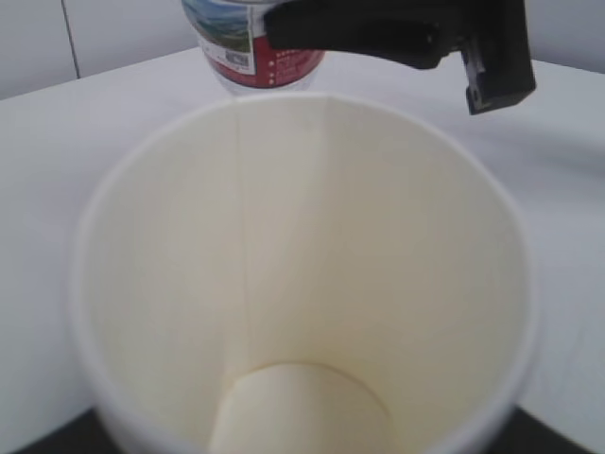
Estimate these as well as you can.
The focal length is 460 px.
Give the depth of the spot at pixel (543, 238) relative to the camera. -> 24.1 cm.
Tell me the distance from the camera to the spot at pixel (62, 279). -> 19.3 cm.
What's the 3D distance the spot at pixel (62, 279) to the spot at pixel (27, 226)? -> 4.7 cm.
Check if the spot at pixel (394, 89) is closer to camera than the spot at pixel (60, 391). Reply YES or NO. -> NO.
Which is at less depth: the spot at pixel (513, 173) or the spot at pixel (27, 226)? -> The spot at pixel (27, 226).
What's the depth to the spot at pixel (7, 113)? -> 32.5 cm.
